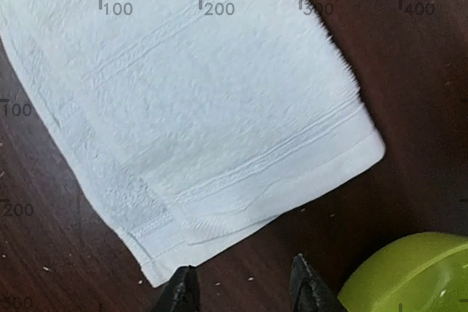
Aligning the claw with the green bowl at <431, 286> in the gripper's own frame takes 12.0cm to the right and 7.6cm down.
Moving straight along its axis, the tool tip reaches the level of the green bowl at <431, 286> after 3.4cm.
